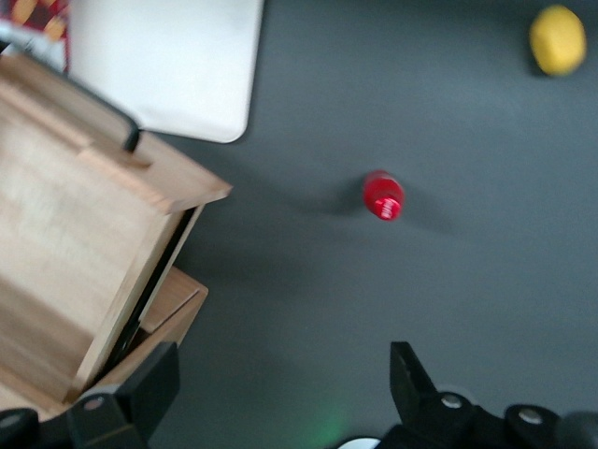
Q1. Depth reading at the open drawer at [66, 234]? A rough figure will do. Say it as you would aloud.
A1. three hundred ninety-six millimetres

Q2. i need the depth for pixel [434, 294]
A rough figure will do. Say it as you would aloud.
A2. six hundred twelve millimetres

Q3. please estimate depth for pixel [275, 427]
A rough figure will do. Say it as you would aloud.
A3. seven hundred twenty-seven millimetres

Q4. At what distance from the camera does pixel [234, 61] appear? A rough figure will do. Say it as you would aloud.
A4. five hundred sixty-one millimetres

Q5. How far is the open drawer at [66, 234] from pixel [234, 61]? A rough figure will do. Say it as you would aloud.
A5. three hundred forty-nine millimetres

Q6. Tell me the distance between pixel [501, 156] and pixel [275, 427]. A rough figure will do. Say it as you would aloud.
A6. six hundred fifty-three millimetres

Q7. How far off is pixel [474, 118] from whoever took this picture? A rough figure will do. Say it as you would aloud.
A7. five hundred thirty-six millimetres

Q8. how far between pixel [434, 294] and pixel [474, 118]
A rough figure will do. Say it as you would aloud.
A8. two hundred ninety millimetres

